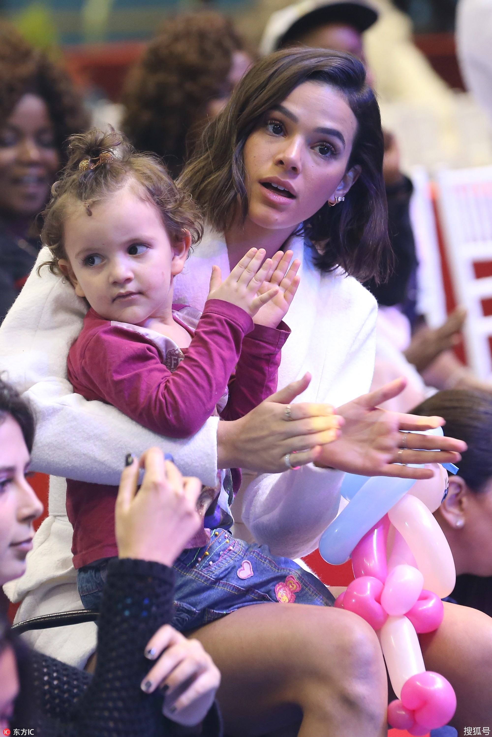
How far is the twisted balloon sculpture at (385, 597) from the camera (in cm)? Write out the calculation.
Edges: (387, 477), (398, 729)
Actual size ≈ 26.2 cm
Size in pixels = sqrt((398 - 387)^2 + (729 - 477)^2) = 252 px
Focal length ≈ 4390 px
Distance = focal length * actual size / size in pixels = 4390 * 26.2 / 252 = 456.4 cm
